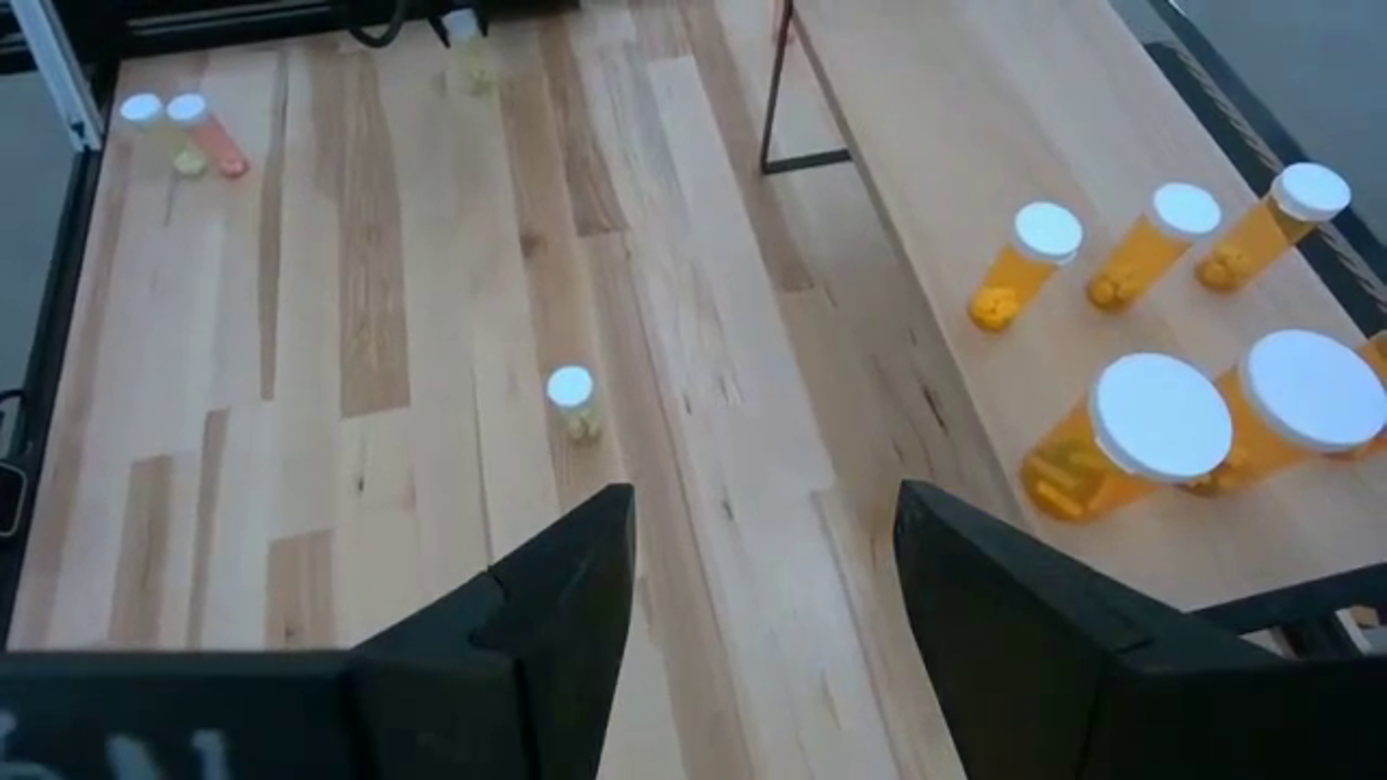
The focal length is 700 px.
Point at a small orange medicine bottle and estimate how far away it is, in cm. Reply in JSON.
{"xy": [1182, 217], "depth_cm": 28.1}
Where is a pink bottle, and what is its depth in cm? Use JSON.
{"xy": [189, 115], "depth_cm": 50.3}
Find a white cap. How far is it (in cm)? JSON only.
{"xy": [1312, 386], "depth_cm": 24.1}
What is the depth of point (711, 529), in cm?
43.4
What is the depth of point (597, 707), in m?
0.080
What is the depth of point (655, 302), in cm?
50.9
